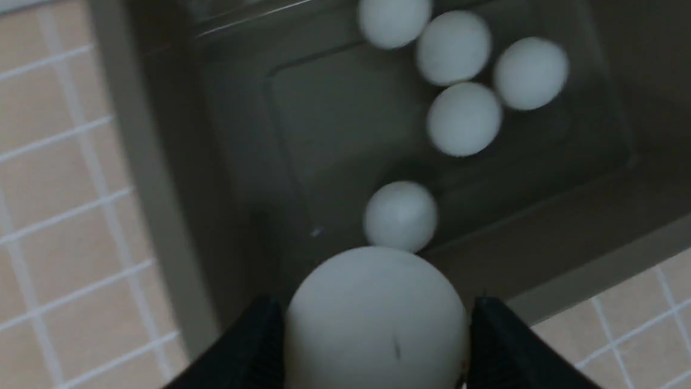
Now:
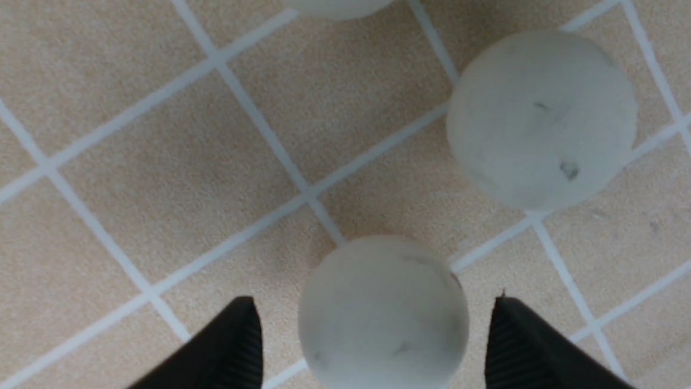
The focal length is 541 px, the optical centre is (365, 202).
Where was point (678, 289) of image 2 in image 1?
out of view
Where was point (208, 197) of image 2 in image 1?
out of view
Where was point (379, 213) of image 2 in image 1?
out of view
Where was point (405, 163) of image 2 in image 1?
out of view
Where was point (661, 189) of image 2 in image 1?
out of view
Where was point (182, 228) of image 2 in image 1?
out of view
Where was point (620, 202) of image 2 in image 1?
out of view
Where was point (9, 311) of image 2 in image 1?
out of view
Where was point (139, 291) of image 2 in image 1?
out of view
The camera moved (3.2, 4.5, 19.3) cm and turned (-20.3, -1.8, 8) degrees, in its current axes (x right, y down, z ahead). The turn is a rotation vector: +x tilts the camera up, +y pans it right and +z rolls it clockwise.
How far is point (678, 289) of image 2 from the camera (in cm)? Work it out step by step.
In image 1: out of view, so can't triangulate
Depth by eye ≈ 16.2 cm
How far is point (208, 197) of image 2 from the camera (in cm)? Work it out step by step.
In image 1: out of view, so can't triangulate
Depth by eye ≈ 13.6 cm
